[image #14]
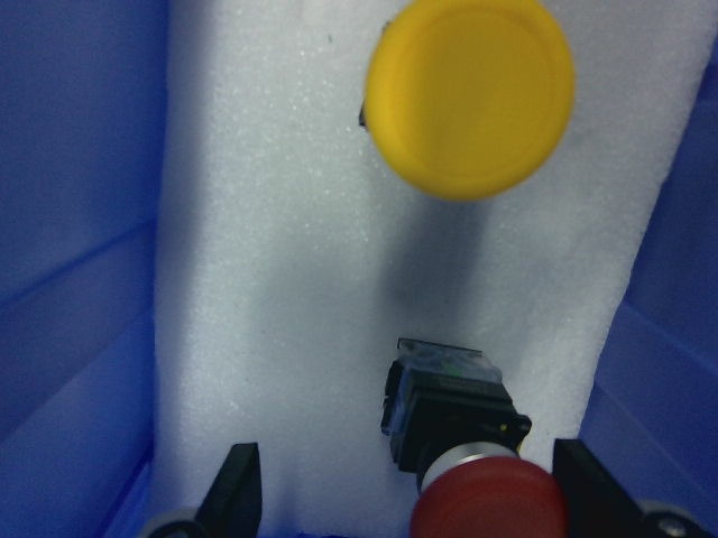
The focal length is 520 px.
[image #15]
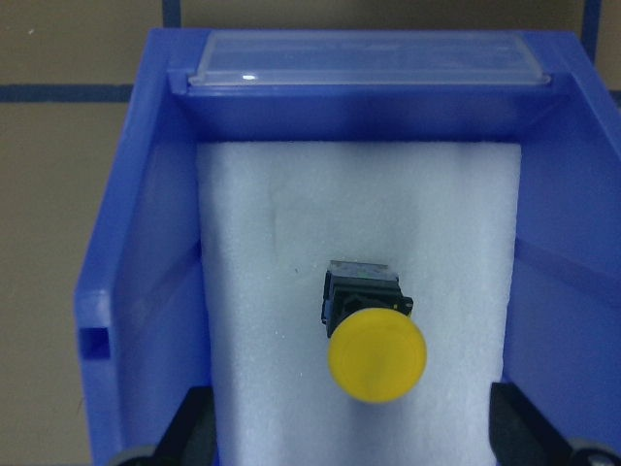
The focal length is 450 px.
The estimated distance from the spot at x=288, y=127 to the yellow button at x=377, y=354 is 11.6 centimetres.
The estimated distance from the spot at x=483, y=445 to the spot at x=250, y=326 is 15.8 centimetres.
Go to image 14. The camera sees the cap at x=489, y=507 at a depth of 11.8 centimetres.
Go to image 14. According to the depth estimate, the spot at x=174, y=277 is 18.4 centimetres from the camera.
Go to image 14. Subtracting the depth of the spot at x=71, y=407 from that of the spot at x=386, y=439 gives 5.8 centimetres.
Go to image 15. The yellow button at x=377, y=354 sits 17.0 centimetres from the camera.
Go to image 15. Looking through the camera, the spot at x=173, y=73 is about 19.0 centimetres away.
